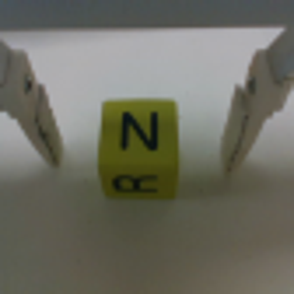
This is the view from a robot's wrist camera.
Find the true width of the yellow block. (Unit: cm)
Answer: I'd estimate 3.2 cm.
